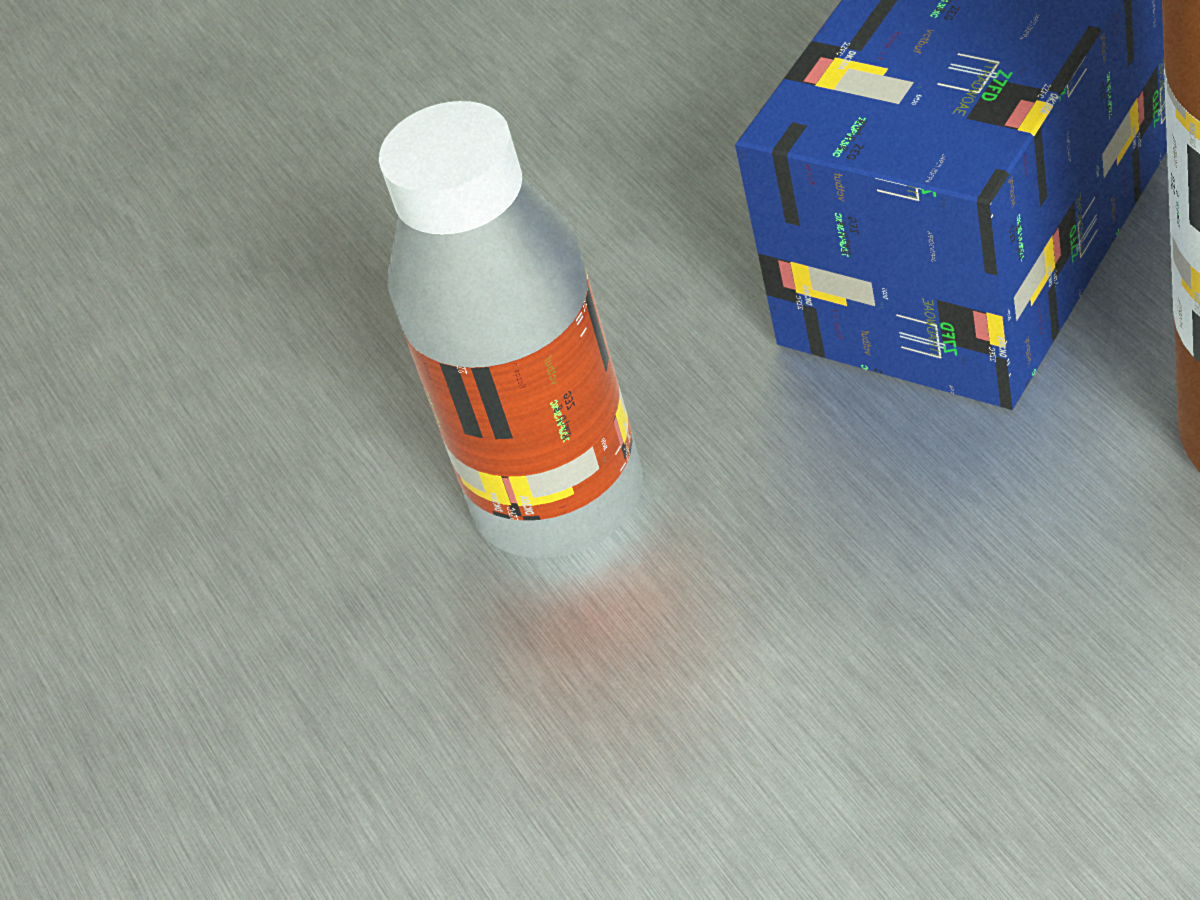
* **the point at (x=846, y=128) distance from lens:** 59.0 centimetres
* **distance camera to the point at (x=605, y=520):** 61.1 centimetres
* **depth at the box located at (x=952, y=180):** 57.0 centimetres
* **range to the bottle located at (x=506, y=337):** 55.7 centimetres
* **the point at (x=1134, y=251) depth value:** 64.5 centimetres
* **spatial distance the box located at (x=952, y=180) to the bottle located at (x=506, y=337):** 11.2 centimetres
